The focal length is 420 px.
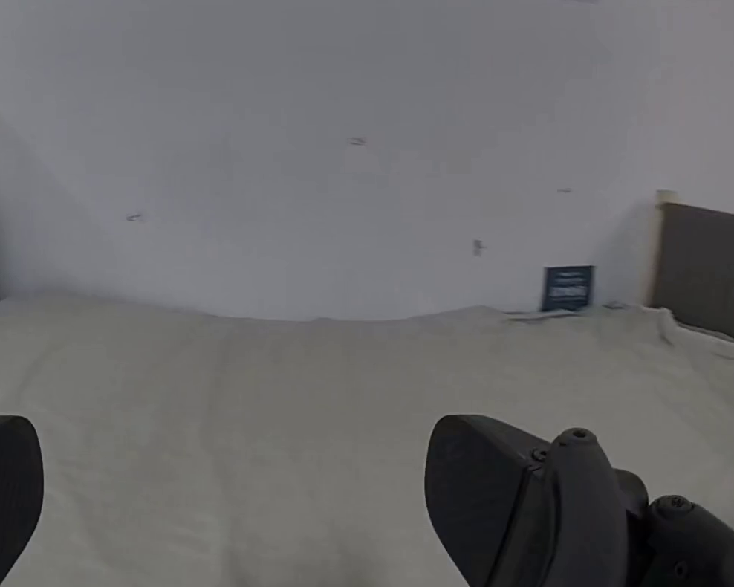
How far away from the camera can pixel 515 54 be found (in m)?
1.01

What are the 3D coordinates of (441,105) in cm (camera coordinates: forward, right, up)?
(104.5, 22.0, 47.8)

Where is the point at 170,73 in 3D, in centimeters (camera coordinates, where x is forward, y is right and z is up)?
(95.7, -51.9, 61.0)

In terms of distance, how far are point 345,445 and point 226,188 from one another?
2.535ft

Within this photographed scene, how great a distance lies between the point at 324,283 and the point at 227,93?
1.916 ft

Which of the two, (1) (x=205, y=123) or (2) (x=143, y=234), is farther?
(2) (x=143, y=234)

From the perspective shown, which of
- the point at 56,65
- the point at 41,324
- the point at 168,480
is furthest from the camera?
the point at 56,65

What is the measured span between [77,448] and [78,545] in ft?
0.61

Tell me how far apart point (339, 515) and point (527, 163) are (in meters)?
1.00

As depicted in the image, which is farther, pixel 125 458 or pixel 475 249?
pixel 475 249

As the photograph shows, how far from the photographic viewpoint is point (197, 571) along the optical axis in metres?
0.36

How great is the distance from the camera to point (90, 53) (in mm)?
908

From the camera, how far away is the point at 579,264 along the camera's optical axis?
3.943 feet

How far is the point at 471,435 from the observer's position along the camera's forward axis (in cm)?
9.9

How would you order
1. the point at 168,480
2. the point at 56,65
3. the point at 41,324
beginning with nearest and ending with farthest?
the point at 168,480 < the point at 41,324 < the point at 56,65

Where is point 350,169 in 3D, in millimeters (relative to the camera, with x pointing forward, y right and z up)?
(1077, -36, 323)

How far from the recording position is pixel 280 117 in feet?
3.35

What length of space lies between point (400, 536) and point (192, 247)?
37.25 inches

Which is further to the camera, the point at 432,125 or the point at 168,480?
the point at 432,125

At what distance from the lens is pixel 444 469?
0.11m

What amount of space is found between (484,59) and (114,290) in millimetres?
1281

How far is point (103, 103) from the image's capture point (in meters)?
0.96

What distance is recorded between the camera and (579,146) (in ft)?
3.62
